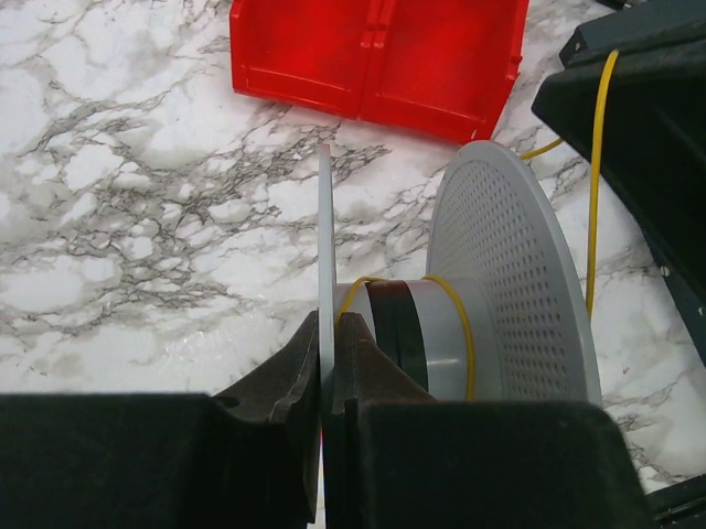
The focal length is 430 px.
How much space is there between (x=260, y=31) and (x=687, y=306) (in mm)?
472

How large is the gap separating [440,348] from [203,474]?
5.39 inches

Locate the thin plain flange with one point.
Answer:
(325,244)

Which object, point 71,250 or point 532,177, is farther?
point 71,250

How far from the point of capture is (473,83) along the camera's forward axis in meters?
0.429

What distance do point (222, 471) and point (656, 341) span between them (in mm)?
471

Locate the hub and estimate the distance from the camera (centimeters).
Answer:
(436, 332), 16.6 centimeters

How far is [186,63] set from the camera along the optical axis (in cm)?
43.5

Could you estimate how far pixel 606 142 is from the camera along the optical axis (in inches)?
4.69

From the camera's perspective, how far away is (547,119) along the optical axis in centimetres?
13.2

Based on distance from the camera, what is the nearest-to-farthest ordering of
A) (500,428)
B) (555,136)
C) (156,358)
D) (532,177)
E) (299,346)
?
(500,428) → (299,346) → (532,177) → (156,358) → (555,136)

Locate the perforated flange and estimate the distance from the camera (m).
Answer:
(507, 277), 0.154 m

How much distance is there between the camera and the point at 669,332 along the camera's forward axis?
1.324 feet

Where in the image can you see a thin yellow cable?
(596, 165)

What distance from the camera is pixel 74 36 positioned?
43.8cm

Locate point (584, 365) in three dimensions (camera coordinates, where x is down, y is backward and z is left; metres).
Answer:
(0.024, -0.109, -0.058)

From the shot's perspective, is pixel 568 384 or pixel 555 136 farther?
pixel 555 136

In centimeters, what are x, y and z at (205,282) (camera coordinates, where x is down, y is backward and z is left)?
(1.2, -40.6, 14.2)

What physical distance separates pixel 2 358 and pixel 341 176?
0.358m

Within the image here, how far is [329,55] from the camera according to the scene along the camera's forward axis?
0.433m

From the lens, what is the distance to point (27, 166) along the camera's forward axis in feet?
1.377
